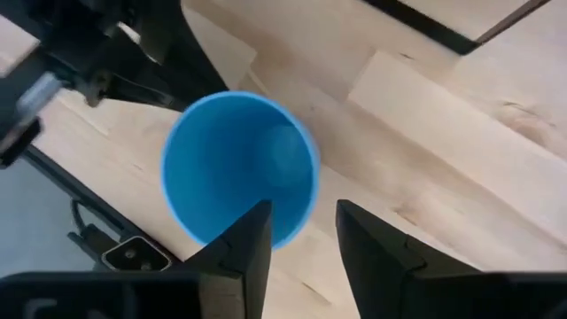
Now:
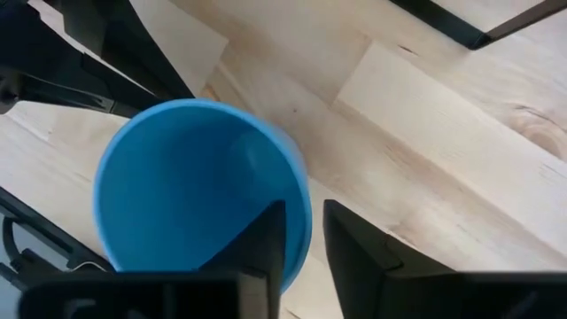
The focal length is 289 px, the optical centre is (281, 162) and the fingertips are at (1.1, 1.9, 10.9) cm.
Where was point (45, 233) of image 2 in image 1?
[104, 213]
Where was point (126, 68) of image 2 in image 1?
[181, 71]
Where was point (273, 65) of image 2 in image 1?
[294, 70]
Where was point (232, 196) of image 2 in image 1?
[259, 178]
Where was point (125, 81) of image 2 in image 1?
[182, 82]
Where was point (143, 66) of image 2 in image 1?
[194, 70]
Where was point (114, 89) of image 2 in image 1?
[174, 88]
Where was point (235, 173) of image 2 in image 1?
[261, 159]
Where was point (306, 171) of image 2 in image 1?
[320, 160]
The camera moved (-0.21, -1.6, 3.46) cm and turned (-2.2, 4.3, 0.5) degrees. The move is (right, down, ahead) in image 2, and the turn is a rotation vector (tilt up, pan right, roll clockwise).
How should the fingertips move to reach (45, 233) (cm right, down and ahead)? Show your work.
Same point in image 1: (104, 213)
Lens distortion: small
Corrected for the turn = (104, 213) rotated by (2.2, -4.3, -0.5) degrees = (74, 206)
Parallax in x = 74 − 45 = 29 px
Pixels from centre = 74 − 281 = -207 px
Depth = (focal length × move right − pixels from centre × move ahead) / parallax = (289 × (-0.21) − (-207) × 3.46) / 29 = (-60.69 − (-716.22)) / 29 = 655.53 / 29 = 22.6 cm
Right of the camera ≈ -18.8 cm
Down from the camera ≈ 5.7 cm
Offset = (right, down, depth) − fingertips = (-18.8, 5.7, 22.6) − (1.1, 1.9, 10.9) = (-19.9, 3.8, 11.7) cm
Is that point where the fingertips would close? no
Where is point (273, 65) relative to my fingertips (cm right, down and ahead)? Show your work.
Same point in image 1: (294, 70)
Lens distortion: small
Corrected for the turn = (294, 70) rotated by (2.2, -4.3, -0.5) degrees = (271, 58)
Parallax in y = 58 − 65 = -7 px, too small to triangulate
Depth ≈ 17.9 cm
Right of the camera = (x − centre x) × depth / focal length = (273 − 281) × 17.9 / 289 = -0.5 cm
Down from the camera = (y − centre y) × depth / focal length = (65 − 162) × 17.9 / 289 = -6.0 cm
Offset = (right, down, depth) − fingertips = (-0.5, -6.0, 17.9) − (1.1, 1.9, 10.9) = (-1.6, -7.9, 7.0) cm
Is that point where the fingertips would close? no
